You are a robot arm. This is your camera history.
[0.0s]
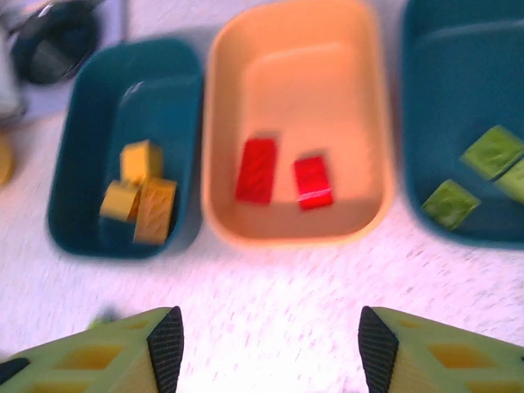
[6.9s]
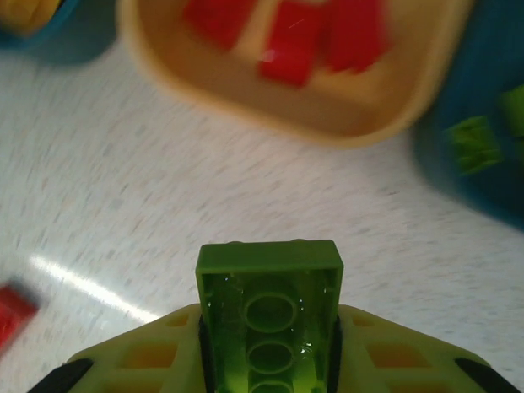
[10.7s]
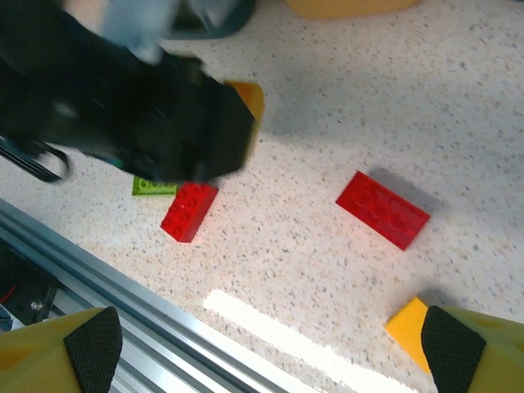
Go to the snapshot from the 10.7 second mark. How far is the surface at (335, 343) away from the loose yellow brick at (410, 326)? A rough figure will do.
3 inches
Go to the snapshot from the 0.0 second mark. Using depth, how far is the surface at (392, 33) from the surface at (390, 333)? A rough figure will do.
15 inches
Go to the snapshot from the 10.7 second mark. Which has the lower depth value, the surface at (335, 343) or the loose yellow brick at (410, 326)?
The loose yellow brick at (410, 326)
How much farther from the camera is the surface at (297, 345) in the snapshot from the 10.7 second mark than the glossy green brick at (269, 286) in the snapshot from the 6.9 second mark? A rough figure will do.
8 inches
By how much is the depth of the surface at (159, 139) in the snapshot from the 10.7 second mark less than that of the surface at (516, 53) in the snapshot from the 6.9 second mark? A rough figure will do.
3 inches
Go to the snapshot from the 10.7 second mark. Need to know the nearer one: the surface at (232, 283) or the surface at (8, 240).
The surface at (232, 283)
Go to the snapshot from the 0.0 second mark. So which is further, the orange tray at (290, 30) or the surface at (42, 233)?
The surface at (42, 233)
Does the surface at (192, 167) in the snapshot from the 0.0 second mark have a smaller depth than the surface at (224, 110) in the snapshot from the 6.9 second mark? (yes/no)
No
